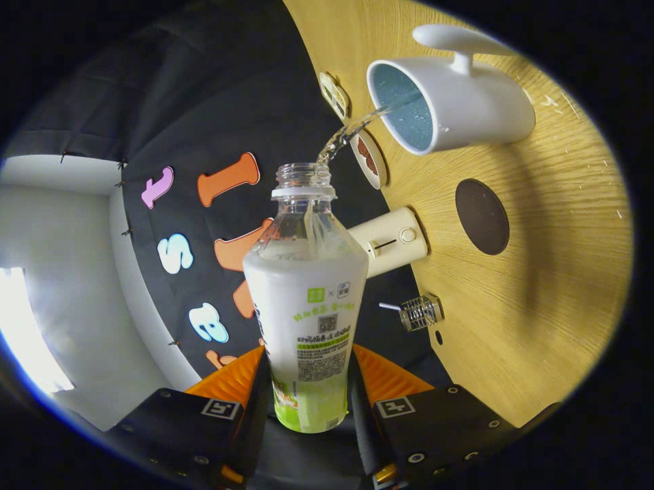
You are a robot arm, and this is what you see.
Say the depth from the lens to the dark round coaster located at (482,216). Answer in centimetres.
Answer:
About 20.3 cm
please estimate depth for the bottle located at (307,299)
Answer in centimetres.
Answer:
About 8.2 cm
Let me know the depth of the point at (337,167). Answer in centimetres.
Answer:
About 67.5 cm
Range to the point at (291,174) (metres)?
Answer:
About 0.093 m
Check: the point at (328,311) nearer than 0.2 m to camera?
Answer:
Yes
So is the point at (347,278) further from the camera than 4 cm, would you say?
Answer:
Yes
